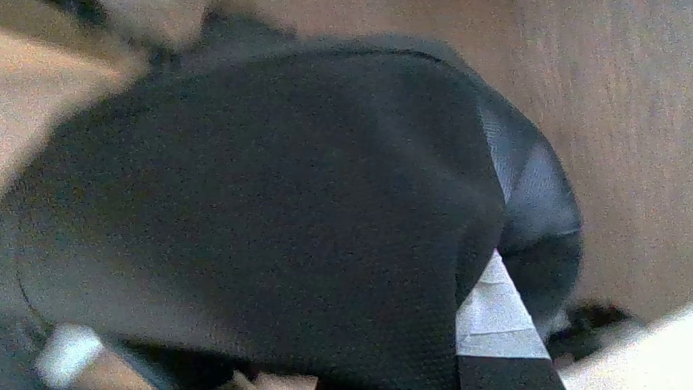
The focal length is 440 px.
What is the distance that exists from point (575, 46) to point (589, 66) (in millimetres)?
50

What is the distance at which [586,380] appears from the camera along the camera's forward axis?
18.57 inches

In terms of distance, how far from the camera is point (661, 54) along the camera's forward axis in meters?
0.828

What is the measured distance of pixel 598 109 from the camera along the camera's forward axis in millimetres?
812

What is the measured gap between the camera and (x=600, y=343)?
20.16 inches

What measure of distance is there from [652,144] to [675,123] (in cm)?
7.2

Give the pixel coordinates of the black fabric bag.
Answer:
[250, 207]

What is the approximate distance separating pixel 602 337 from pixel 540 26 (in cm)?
54.2

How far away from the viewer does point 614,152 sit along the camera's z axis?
82.8 centimetres

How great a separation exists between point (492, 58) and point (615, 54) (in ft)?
0.874

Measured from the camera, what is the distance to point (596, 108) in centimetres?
81.0

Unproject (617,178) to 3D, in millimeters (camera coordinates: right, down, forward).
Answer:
(543, -33, 834)

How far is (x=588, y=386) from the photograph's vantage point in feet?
1.517

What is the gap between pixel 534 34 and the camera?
768 mm

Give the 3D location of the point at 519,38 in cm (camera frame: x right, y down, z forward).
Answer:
(30.7, -27.7, 76.2)
